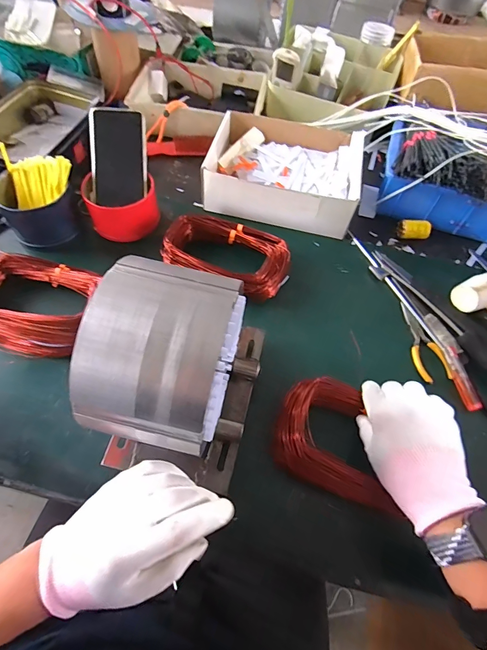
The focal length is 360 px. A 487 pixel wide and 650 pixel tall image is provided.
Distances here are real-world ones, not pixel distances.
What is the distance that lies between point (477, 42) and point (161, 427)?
0.896 m

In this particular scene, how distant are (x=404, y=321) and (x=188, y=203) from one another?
15.83 inches

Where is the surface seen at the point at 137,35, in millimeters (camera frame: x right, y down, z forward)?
(-210, -576, 707)

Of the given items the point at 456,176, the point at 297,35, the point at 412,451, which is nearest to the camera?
the point at 412,451

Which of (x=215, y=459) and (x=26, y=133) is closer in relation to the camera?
(x=215, y=459)

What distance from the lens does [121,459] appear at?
369 mm

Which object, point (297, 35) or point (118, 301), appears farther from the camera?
point (297, 35)

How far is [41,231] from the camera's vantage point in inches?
20.27

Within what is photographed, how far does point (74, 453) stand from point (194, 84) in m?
0.748

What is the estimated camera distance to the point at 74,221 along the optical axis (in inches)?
21.01

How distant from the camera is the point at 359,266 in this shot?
1.838 feet

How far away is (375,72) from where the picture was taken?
2.288 ft

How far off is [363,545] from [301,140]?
0.629 metres

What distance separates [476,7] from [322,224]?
102.8cm

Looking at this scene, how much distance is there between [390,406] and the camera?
360 mm

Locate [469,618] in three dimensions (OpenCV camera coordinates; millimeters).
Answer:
(178, 232, 281)

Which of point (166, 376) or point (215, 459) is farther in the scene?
point (215, 459)

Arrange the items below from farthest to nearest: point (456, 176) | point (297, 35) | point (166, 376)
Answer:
point (297, 35) → point (456, 176) → point (166, 376)

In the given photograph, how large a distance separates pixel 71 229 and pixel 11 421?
0.936 feet

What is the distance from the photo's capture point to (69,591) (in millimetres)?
272

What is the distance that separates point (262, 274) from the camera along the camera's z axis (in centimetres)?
49.0

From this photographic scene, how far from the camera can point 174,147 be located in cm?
66.1

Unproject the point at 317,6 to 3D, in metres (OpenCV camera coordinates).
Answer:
(0.155, -0.670, 0.749)
